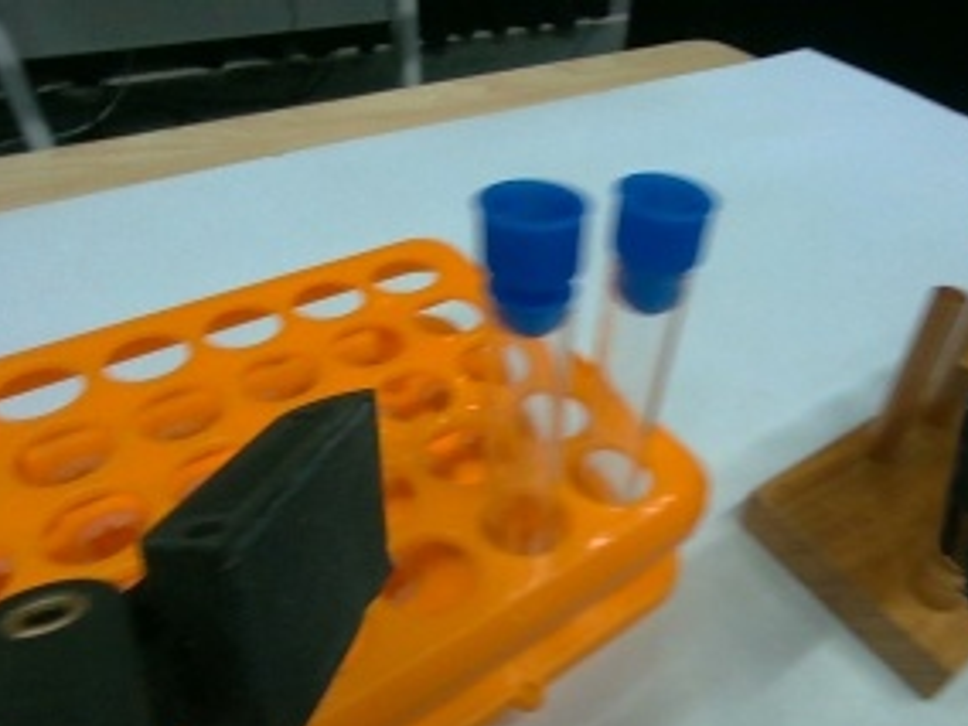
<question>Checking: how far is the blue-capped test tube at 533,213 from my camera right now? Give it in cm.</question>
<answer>11 cm</answer>
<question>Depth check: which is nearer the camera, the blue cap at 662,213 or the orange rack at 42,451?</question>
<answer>the blue cap</answer>
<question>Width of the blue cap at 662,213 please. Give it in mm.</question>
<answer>13 mm</answer>
